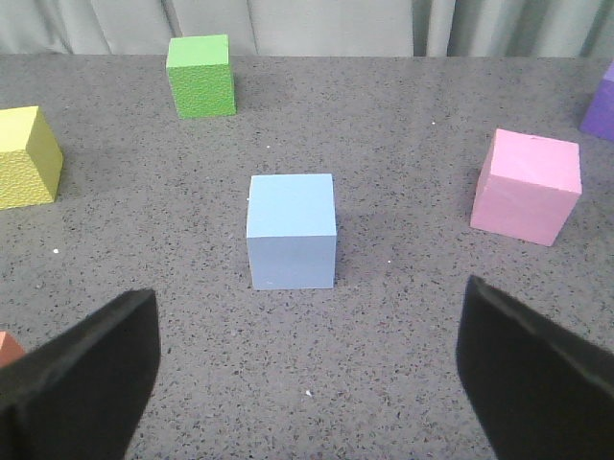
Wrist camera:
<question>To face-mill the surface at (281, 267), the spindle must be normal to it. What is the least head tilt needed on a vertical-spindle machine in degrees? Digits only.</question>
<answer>88</answer>
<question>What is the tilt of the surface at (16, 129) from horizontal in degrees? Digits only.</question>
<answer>1</answer>
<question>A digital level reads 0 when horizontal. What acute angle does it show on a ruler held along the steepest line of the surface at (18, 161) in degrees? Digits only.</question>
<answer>88</answer>
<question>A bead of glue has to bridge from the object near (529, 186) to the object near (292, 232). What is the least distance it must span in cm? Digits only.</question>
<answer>11</answer>
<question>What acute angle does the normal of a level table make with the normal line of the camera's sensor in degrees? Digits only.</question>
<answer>42</answer>
